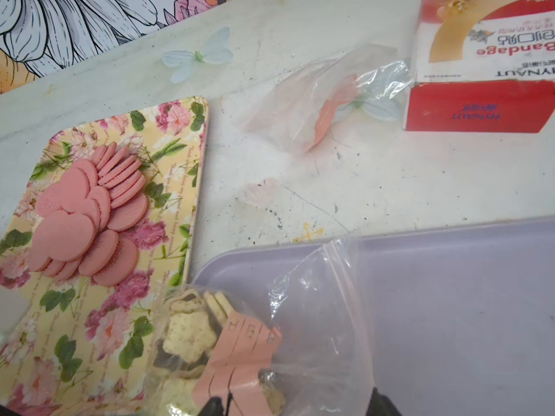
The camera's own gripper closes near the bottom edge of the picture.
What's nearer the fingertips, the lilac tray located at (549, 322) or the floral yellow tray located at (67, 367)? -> lilac tray
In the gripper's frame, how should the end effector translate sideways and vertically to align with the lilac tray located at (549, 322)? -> 150 mm right / 28 mm down
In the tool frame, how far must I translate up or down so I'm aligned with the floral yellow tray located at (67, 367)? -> 93 mm down
